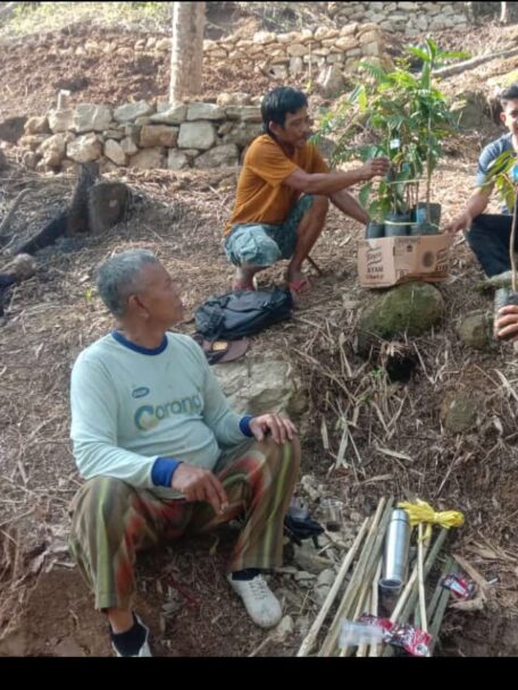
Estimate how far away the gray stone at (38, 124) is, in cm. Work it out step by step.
Opposite edges: (23, 124), (49, 125)
Physical span ≈ 28.8 cm
Span in the image = √((49 − 23)² + (125 − 124)²) = 26 px
Focal length ≈ 740 px
Depth = focal length × physical span ÷ span in the image = 740 × 28.8 ÷ 26 = 819.7 cm
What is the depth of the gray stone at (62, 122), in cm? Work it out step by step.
Opposite edges: (47, 120), (73, 120)
Physical span ≈ 28.5 cm
Span in the image = 73 − 47 = 26 px
Depth = focal length × physical span ÷ span in the image = 740 × 28.5 ÷ 26 = 811.2 cm
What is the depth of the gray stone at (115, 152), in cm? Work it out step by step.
Opposite edges: (104, 142), (126, 162)
Physical span ≈ 31.9 cm
Span in the image = √((126 − 104)² + (162 − 142)²) = 30 px
Depth = focal length × physical span ÷ span in the image = 740 × 31.9 ÷ 30 = 786.9 cm
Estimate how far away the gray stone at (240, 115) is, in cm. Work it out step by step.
Opposite edges: (225, 114), (261, 114)
Physical span ≈ 37.1 cm
Span in the image = 261 − 225 = 36 px
Depth = focal length × physical span ÷ span in the image = 740 × 37.1 ÷ 36 = 762.6 cm
